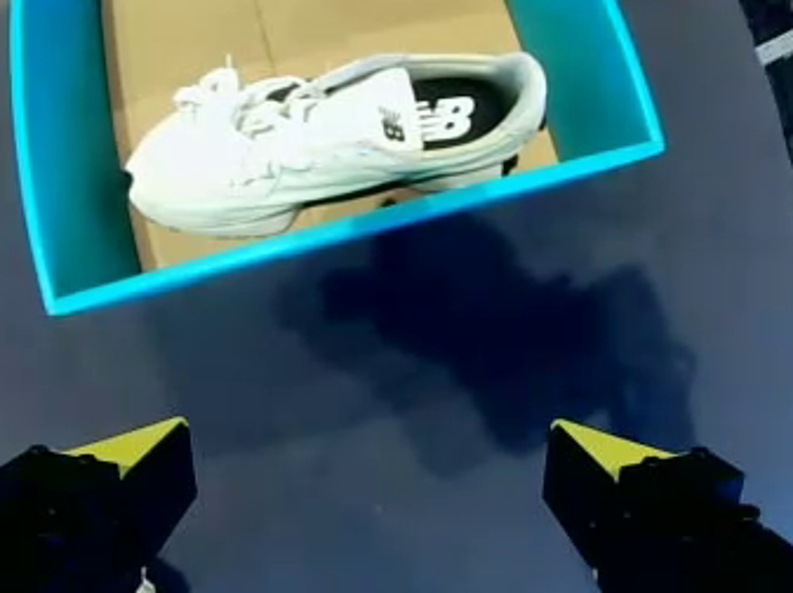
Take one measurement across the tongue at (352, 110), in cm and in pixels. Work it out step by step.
Real size ~ 6.0 cm
Endpoints: (314, 110), (415, 110)
Size in pixels = 415 - 314 = 101 px
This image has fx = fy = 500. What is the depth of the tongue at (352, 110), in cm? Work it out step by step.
Distance from the camera = focal length * real size / size in pixels = 500 * 6.0 / 101 = 29.7 cm
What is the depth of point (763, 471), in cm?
40.7
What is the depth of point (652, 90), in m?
0.401
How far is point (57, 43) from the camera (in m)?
0.284
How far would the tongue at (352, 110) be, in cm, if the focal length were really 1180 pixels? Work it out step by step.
Distance from the camera = focal length * real size / size in pixels = 1180 * 6.0 / 101 = 70.1 cm
